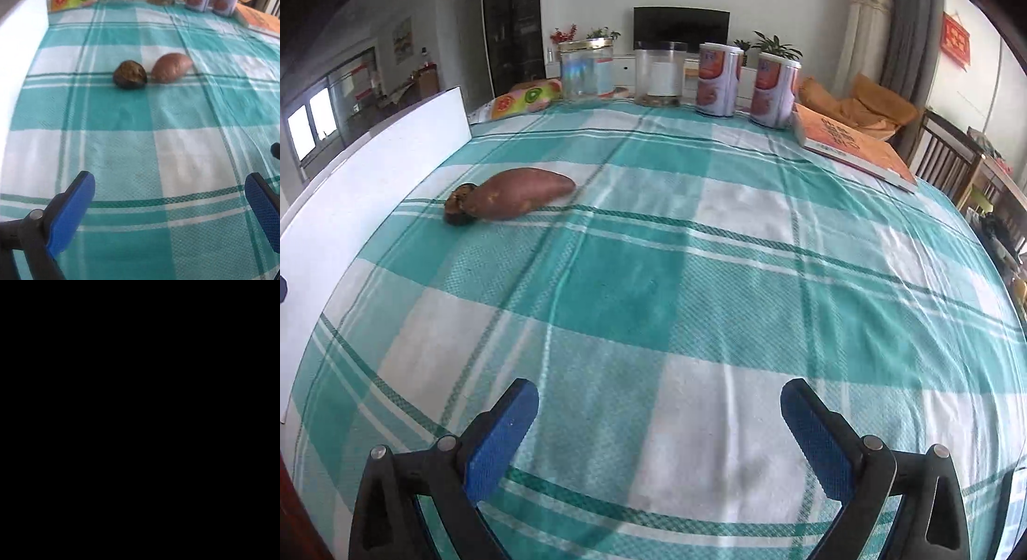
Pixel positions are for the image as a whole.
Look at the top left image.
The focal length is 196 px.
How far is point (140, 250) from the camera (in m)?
0.134
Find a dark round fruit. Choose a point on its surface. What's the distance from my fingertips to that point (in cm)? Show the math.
Where the fingertips would meet: pixel (168, 169), depth ≈ 13.1 cm
Dark round fruit: pixel (130, 75), depth ≈ 23.1 cm
Forward = object depth - fingertip depth = 23.1 - 13.1 = 10.0 cm
Right of the fingertips ≈ -4.6 cm
Down from the fingertips ≈ -8.8 cm
Total distance = √(forward² + right² + down²) = √(10.0² + (-4.6)² + (-8.8)²) = 14.1 cm
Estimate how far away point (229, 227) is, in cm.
15.6
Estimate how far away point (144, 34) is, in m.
0.345
